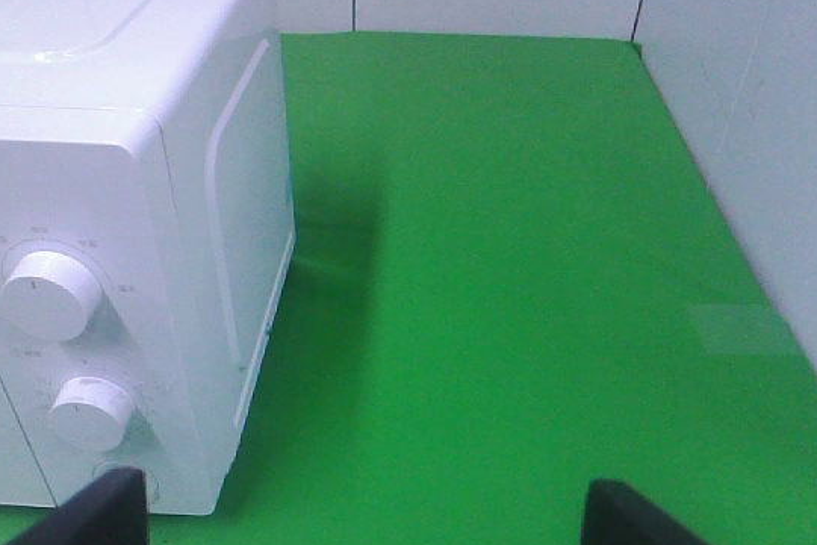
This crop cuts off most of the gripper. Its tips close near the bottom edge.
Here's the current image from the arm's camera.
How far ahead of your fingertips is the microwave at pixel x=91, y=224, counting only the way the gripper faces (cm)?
Approximately 20.4 centimeters.
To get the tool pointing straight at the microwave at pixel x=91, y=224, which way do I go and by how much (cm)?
11.0 centimeters left and 0.2 centimeters up, roughly.
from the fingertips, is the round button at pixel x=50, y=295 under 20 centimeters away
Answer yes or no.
no
